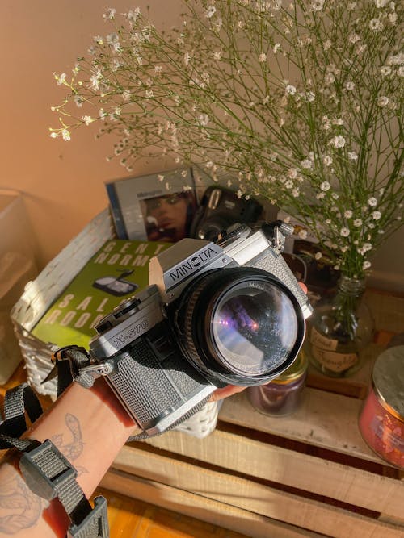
farther one between the focusing ring seen at (198, 325) and the point at (224, 202)	the point at (224, 202)
sensor-to-front lens element seen at (254, 327) distance	14.1in
lens-to-camera lens seen at (239, 325) distance	14.0in
the point at (247, 169) camera depth	15.4in
